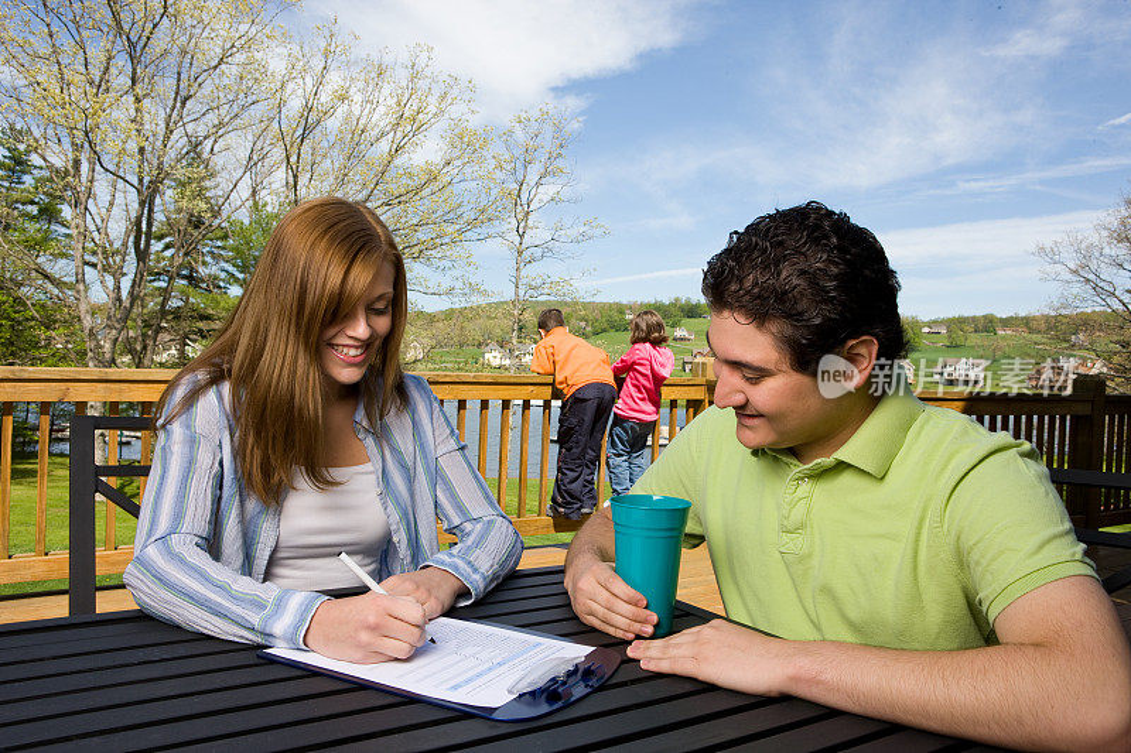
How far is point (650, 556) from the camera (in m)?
1.041
